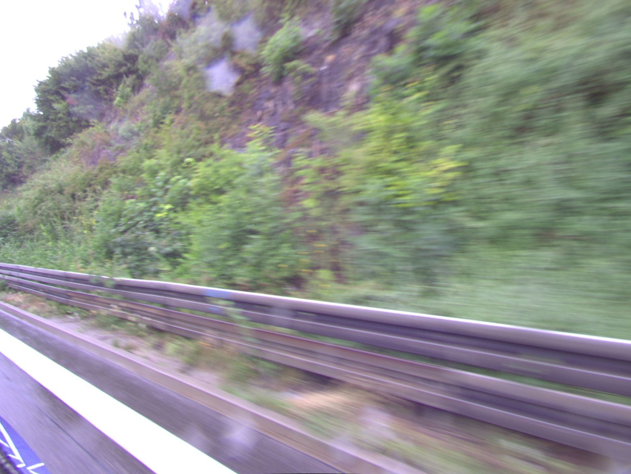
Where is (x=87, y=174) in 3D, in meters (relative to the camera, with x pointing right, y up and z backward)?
(-9.67, 2.55, -16.66)

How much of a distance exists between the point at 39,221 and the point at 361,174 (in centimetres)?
1527

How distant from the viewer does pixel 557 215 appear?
14.9ft

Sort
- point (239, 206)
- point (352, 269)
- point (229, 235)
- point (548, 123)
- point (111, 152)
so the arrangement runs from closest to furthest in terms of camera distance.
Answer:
point (548, 123) → point (352, 269) → point (229, 235) → point (239, 206) → point (111, 152)

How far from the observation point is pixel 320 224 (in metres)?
7.35

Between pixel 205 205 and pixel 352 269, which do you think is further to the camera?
pixel 205 205

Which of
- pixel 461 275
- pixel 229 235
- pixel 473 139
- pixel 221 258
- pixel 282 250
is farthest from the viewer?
pixel 229 235

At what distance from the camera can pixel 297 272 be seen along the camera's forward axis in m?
6.74

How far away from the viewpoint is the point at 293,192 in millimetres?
8597

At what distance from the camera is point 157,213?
10279 millimetres

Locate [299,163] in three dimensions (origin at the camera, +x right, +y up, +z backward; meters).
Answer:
(-0.37, 1.69, -9.35)

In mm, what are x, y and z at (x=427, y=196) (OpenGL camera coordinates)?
(1443, 504, -5063)

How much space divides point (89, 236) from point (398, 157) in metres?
12.8

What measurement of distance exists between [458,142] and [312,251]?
284 centimetres

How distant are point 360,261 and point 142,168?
9.33m

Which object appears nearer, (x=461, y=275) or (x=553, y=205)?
(x=461, y=275)

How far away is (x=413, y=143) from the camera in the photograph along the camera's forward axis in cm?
616

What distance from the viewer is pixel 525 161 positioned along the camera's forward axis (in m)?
5.25

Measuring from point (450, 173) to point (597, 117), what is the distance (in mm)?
1853

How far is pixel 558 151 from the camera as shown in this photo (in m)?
4.99

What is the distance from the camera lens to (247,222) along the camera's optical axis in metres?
7.47

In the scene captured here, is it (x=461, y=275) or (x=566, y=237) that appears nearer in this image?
(x=461, y=275)

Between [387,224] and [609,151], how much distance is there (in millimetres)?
2673
